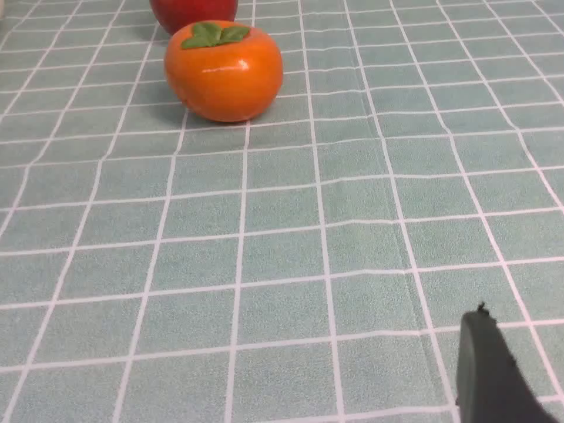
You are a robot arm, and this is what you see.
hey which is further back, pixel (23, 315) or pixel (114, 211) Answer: pixel (114, 211)
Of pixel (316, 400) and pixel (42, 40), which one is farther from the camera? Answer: pixel (42, 40)
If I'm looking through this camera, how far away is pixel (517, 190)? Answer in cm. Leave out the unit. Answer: 32.1
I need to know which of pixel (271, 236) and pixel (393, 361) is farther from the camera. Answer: pixel (271, 236)
